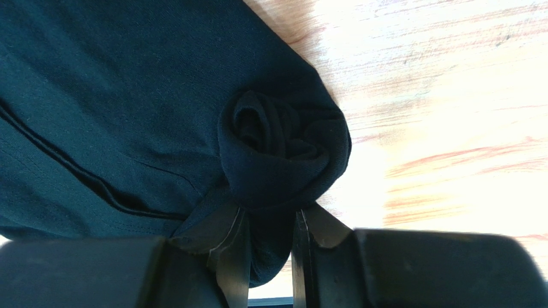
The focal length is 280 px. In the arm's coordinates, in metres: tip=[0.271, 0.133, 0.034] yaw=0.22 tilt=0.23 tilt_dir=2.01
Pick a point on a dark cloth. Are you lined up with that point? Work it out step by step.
Dark cloth: pixel (172, 119)
Spot straight below the gripper: (270, 171)
Gap right in the picture ≈ -0.049 m
Gap up in the picture ≈ 0.034 m
Picture right, in the arm's axes = (cos(yaw), sin(yaw)) = (cos(0.22), sin(0.22)) = (0.976, 0.218)
Picture up, in the arm's axes = (-sin(yaw), cos(yaw)) = (-0.218, 0.976)
Move = gap right · picture right + gap up · picture up = -0.049 · (0.976, 0.218) + 0.034 · (-0.218, 0.976) = (-0.055, 0.023) m
Goal = tip + move = (0.271, 0.133) + (-0.055, 0.023) = (0.216, 0.156) m
Distance to move = √((-0.055)² + 0.023²) = 0.060 m
Lined up (within 0.02 m)? 0.060 ≥ 0.02, so no
